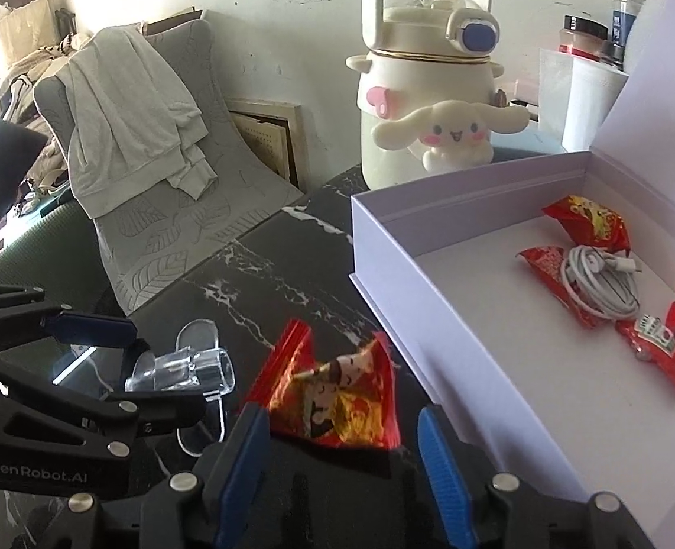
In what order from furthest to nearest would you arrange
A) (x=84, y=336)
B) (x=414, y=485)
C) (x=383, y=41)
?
(x=383, y=41)
(x=84, y=336)
(x=414, y=485)

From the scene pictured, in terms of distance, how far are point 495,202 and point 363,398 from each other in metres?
0.16

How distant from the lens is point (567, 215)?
8.42 inches

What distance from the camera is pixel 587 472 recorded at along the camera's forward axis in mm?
119

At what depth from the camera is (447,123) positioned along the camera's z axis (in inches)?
7.54

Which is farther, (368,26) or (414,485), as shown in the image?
(368,26)

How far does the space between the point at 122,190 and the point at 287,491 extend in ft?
2.44

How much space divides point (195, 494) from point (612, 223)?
279 mm

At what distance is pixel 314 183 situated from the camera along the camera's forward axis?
3.013 feet

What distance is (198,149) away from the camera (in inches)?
30.13

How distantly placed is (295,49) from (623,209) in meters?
0.73

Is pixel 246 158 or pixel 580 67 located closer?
pixel 580 67

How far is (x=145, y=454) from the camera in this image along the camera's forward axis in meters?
0.15

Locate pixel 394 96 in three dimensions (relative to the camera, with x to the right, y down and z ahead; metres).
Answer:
(0.034, -0.109, 0.202)

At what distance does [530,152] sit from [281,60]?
666 millimetres

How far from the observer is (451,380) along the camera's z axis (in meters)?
0.14

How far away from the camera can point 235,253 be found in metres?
0.26

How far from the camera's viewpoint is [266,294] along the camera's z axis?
22.2 centimetres

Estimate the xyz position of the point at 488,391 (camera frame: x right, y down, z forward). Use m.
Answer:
(0.053, 0.039, 0.114)

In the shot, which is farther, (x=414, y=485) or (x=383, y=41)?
(x=383, y=41)

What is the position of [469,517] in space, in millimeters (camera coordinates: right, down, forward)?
(30, 53, 64)

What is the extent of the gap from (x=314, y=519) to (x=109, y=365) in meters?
0.16

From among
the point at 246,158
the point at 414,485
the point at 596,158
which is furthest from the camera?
the point at 246,158
